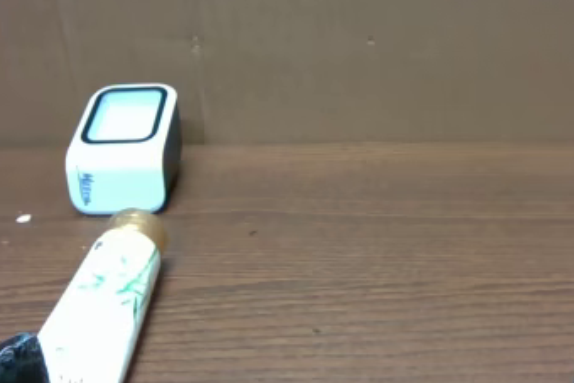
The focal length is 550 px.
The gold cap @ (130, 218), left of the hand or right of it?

To reach the gold cap @ (130, 218), the hand has to go left.

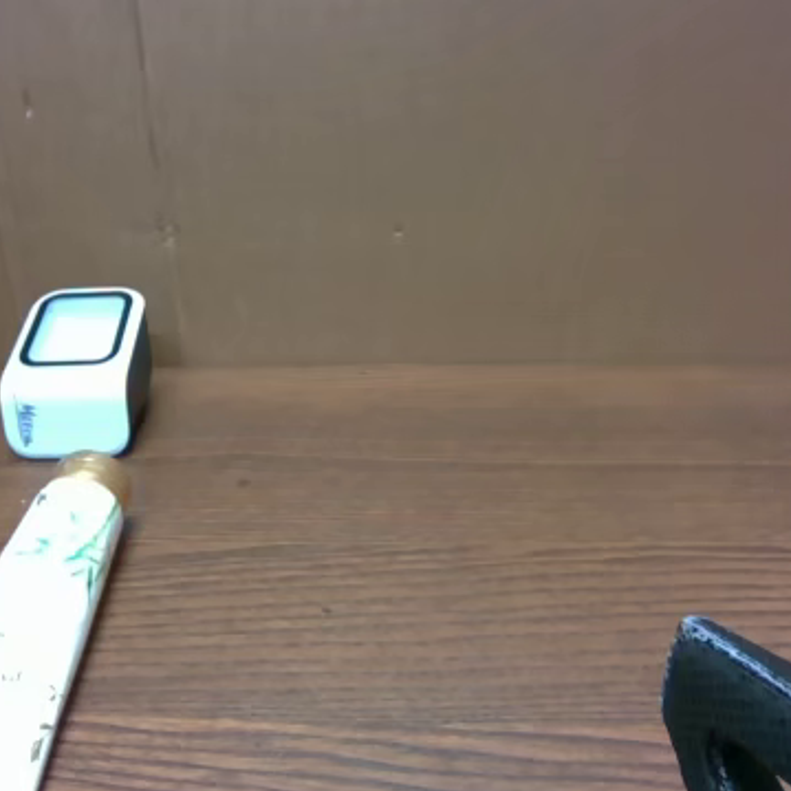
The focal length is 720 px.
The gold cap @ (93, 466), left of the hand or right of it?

To reach the gold cap @ (93, 466), the hand has to go left.

